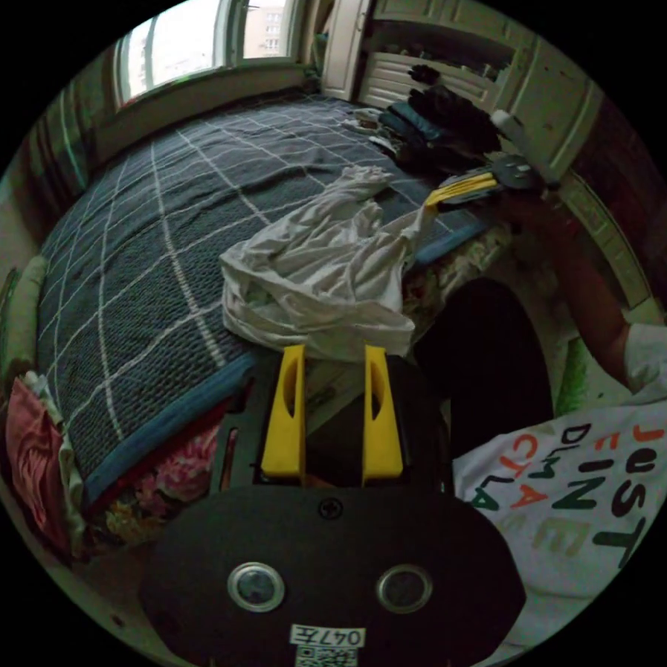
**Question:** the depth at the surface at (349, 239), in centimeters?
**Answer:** 39.6 centimeters

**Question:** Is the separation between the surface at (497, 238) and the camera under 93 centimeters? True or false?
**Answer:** True

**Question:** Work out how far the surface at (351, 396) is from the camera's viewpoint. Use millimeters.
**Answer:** 337 millimeters

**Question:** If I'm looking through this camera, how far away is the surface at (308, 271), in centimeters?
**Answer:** 34.3 centimeters

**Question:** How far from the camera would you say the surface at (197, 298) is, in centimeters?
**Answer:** 31.4 centimeters

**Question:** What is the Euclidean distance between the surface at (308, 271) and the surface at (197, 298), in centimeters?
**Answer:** 19.9 centimeters

